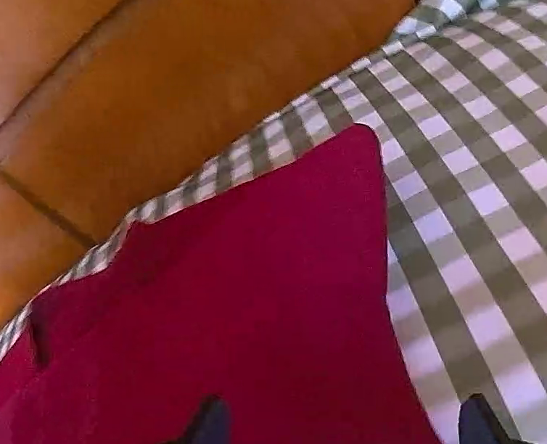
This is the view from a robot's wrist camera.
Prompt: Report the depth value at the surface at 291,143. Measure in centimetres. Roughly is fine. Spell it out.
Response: Twenty-nine centimetres.

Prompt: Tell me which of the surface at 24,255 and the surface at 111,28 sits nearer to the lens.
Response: The surface at 111,28.

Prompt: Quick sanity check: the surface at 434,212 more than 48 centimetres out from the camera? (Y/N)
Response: N.

